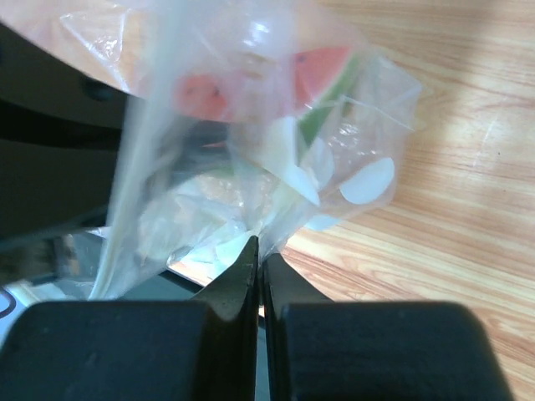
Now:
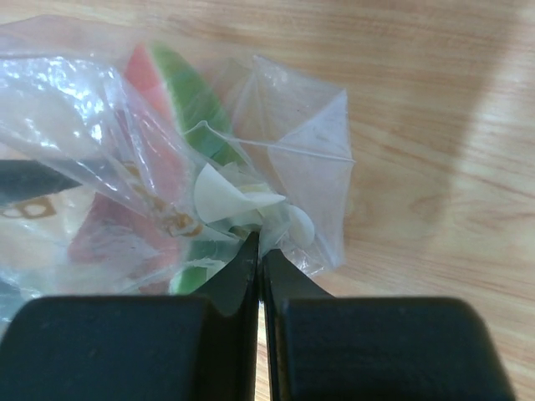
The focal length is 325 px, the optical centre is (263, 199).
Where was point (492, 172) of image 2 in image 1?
[466, 76]
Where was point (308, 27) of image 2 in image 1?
out of view
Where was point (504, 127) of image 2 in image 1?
[474, 42]
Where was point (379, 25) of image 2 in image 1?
out of view
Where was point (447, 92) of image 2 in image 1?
[437, 19]
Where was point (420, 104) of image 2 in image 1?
[419, 29]
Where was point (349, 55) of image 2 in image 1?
out of view
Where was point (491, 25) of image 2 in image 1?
out of view
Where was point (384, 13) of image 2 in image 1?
out of view
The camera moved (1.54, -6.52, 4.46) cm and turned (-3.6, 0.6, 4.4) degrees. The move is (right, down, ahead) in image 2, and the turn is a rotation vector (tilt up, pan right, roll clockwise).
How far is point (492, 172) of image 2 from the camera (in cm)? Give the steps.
In image 1: (466, 76)
Lens distortion: small
Without the rotation = (466, 76) rotated by (3.6, -0.6, -4.4) degrees = (456, 37)
Shift in y = 37 - 172 = -135 px
Pixels from centre = 37 - 199 = -162 px
Depth = (focal length * move down - pixels from centre * move ahead) / shift = (325 * (-6.52) - (-162) * 4.46) / (-135) = (-2119 - (-722.52)) / (-135) = -1396.48 / (-135) = 10.3 cm
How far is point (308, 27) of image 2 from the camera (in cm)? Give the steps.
In image 1: out of view, so can't triangulate
Estimated depth: about 10.8 cm
